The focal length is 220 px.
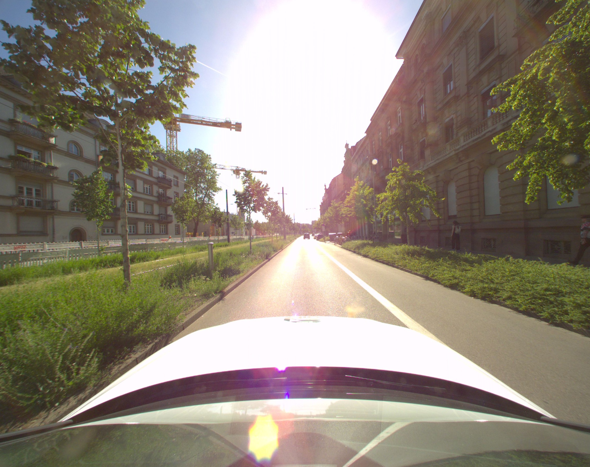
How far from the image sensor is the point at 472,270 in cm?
618

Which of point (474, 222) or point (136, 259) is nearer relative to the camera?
point (474, 222)

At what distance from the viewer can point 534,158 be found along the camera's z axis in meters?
4.77

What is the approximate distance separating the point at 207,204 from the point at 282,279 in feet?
163

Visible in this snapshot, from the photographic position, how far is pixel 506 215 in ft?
37.5

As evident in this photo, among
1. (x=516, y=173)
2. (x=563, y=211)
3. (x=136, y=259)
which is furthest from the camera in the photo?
(x=136, y=259)

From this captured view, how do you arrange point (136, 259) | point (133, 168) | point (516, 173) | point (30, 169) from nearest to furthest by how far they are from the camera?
point (133, 168)
point (516, 173)
point (136, 259)
point (30, 169)

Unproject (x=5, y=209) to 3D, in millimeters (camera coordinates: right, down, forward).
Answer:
(-24652, -1864, 18533)

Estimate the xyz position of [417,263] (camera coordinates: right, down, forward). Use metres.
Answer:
(4.80, 1.27, 8.98)

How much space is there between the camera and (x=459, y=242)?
1398 centimetres

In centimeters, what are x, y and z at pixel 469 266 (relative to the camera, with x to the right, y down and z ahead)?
(491, 97, 637)

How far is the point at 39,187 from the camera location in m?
21.1

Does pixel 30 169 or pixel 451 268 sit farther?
pixel 30 169

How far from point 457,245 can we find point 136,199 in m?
39.8

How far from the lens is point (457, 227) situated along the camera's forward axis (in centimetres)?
1387

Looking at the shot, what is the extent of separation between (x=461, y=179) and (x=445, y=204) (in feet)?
8.33

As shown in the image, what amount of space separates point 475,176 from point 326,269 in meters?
11.4

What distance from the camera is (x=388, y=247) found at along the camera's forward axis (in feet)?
46.6

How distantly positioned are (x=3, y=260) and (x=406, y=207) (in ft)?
68.0

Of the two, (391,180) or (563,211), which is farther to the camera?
(391,180)

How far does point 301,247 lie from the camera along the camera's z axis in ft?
80.4

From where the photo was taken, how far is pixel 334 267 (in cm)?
1043

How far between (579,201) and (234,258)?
1444 centimetres
